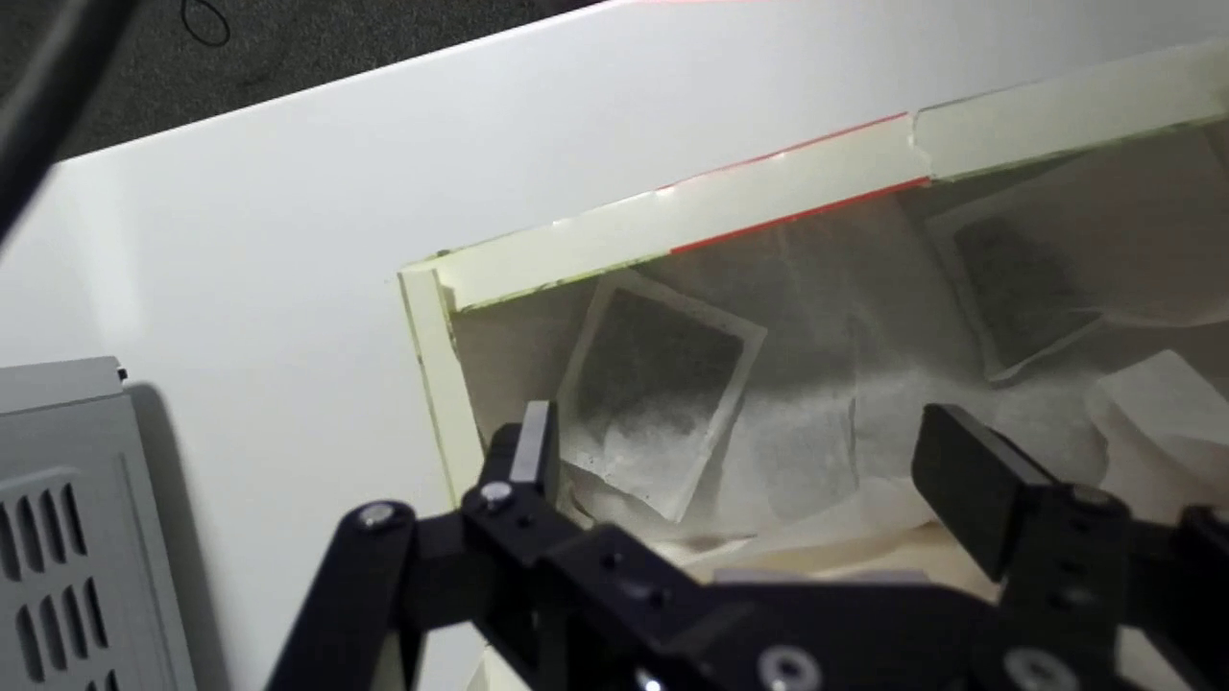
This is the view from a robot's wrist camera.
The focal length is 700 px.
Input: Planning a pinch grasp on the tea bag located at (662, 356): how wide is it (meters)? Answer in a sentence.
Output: The true width of the tea bag located at (662, 356) is 0.064 meters.
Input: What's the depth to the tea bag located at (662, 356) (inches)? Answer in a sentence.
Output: The tea bag located at (662, 356) is at a depth of 9.6 inches.
